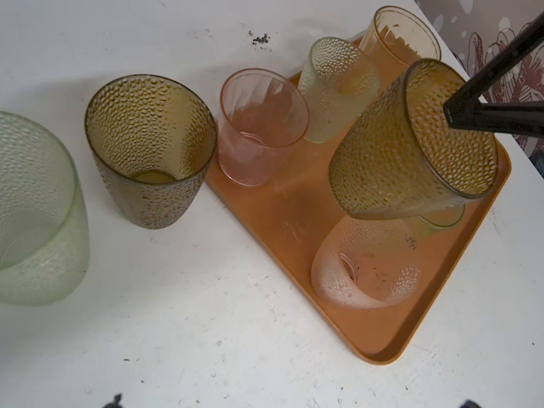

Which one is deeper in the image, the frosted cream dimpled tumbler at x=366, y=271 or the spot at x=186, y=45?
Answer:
It's the spot at x=186, y=45.
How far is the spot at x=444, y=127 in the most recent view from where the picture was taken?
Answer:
Depth: 20.7 cm.
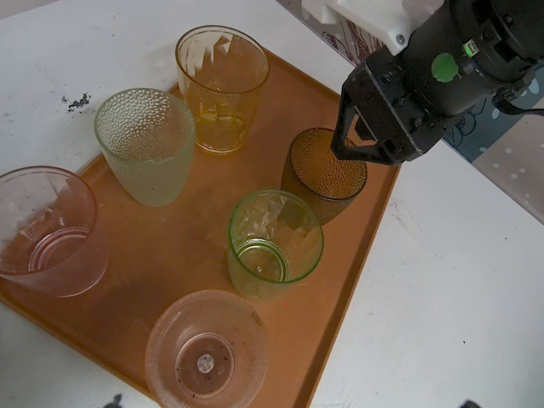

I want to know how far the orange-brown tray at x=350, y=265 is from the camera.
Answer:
The camera is 34.3 cm from the orange-brown tray at x=350, y=265.
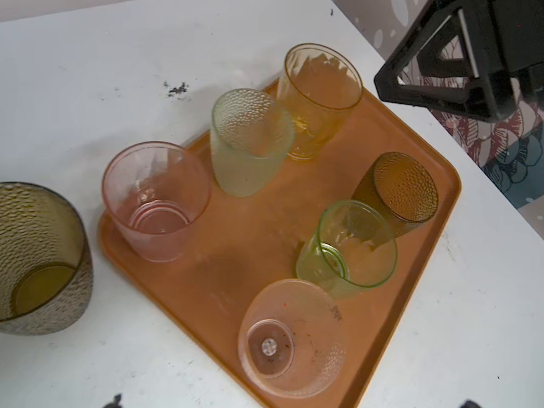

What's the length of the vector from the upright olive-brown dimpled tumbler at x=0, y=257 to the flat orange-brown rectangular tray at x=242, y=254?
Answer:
Straight line: 18.0 cm.
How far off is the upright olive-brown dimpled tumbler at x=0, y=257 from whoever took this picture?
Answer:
It's 24.1 cm away.
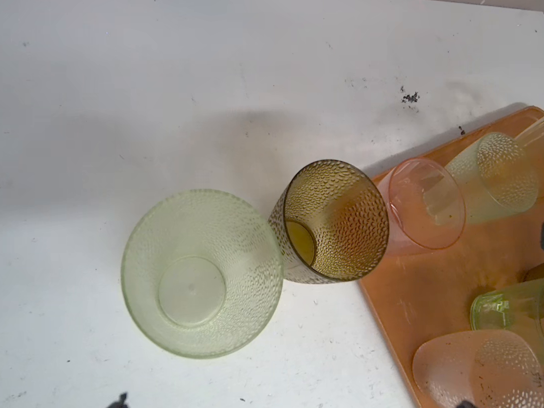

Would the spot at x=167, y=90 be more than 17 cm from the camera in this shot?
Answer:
yep
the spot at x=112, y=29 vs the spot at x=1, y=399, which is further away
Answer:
The more distant is the spot at x=112, y=29.
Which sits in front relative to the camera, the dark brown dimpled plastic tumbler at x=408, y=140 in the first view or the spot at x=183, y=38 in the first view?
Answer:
The dark brown dimpled plastic tumbler at x=408, y=140 in the first view, by the look of it.
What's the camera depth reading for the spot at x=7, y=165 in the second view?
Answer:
That's 32.3 cm.
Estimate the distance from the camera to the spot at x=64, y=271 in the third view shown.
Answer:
It's about 28.0 cm away.
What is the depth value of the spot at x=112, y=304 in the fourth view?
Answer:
Roughly 25.5 cm from the viewpoint.
